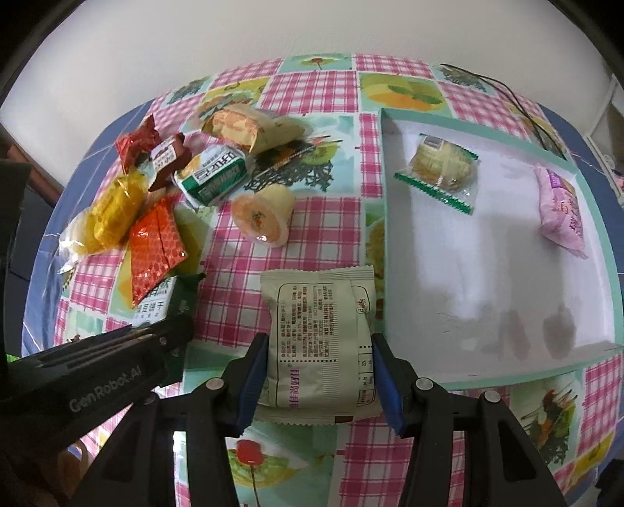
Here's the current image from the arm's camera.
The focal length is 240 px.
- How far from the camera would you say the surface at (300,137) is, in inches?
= 8.5
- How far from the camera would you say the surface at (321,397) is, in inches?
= 3.9
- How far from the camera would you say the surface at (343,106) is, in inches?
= 8.8
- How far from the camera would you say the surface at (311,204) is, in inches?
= 7.3
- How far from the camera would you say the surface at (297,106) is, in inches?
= 9.1
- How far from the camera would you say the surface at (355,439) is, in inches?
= 4.8
